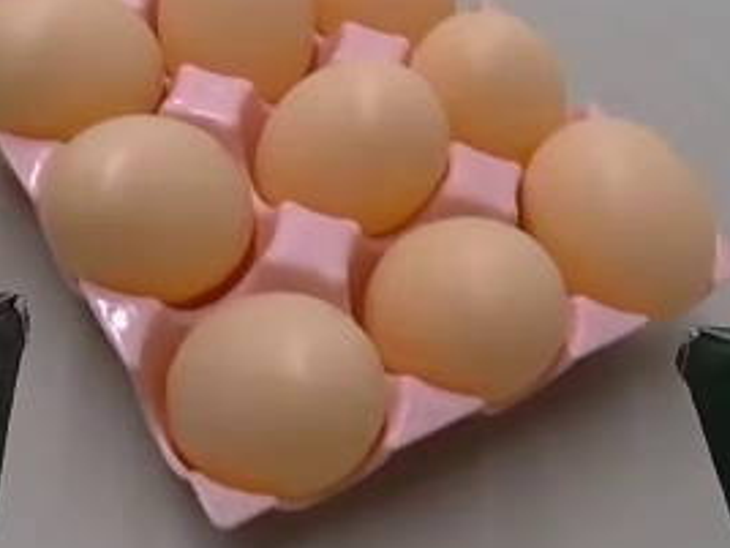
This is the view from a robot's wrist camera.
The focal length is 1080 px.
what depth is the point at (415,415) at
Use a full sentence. The depth of the point at (415,415) is 20.5 cm.
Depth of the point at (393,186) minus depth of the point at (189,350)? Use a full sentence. Relative to the camera, the point at (393,186) is deeper than the point at (189,350) by 3.4 cm.
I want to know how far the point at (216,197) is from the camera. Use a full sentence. The point at (216,197) is at a depth of 21.3 cm.
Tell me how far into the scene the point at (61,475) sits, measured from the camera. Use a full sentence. Along the camera's viewing axis, the point at (61,475) is 21.2 cm out.
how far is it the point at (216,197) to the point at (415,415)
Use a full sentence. Measured in 3D, the distance from the point at (216,197) to the point at (415,415) is 5.8 cm.
